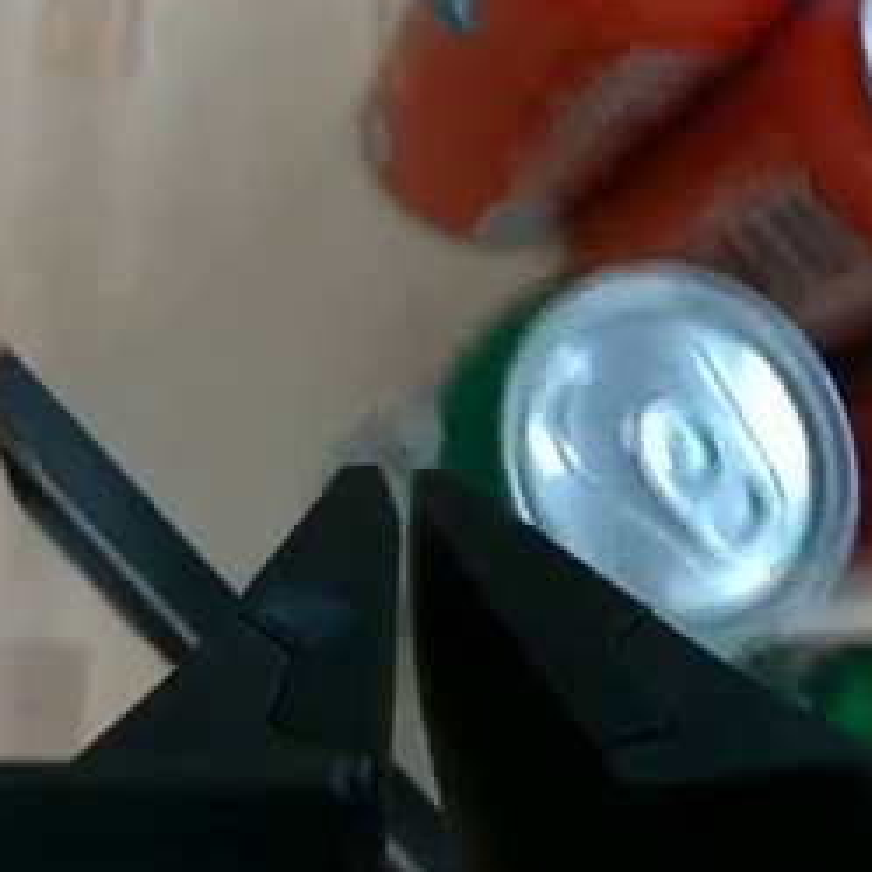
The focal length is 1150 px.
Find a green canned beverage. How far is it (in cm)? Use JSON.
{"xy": [639, 414], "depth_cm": 16.6}
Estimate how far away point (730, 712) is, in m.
0.063
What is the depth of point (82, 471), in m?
0.237
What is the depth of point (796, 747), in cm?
5.9
